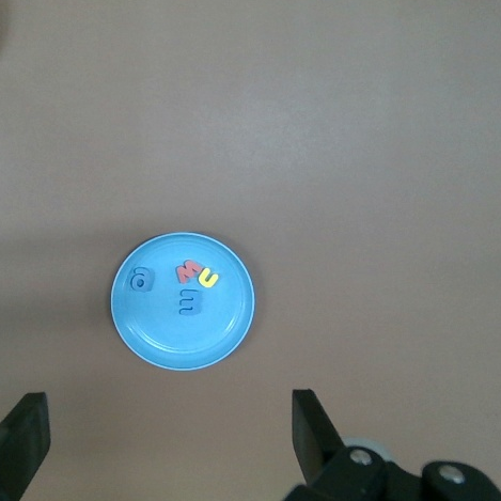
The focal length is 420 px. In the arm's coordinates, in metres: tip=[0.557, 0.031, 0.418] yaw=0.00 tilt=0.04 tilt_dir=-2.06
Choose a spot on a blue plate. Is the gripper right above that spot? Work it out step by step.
Blue plate: pixel (223, 330)
Spot straight below the gripper: (193, 244)
Offset right in the picture: about 0.042 m
Offset up in the picture: about -0.125 m
Picture right, in the arm's axes = (cos(yaw), sin(yaw)) = (cos(0.00), sin(0.00)) = (1.000, 0.000)
Picture up, in the arm's axes = (-sin(yaw), cos(yaw)) = (0.000, 1.000)
Move = offset right * picture right + offset up * picture up = 0.042 * (1.000, 0.000) + (-0.125) * (0.000, 1.000) = (0.042, -0.125) m
Target = tip + move = (0.557, 0.031) + (0.042, -0.125) = (0.599, -0.094) m
Distance to move = sqrt(0.042^2 + (-0.125)^2) = 0.132 m
Lined up (within 0.02 m)? 0.132 >= 0.02, so no
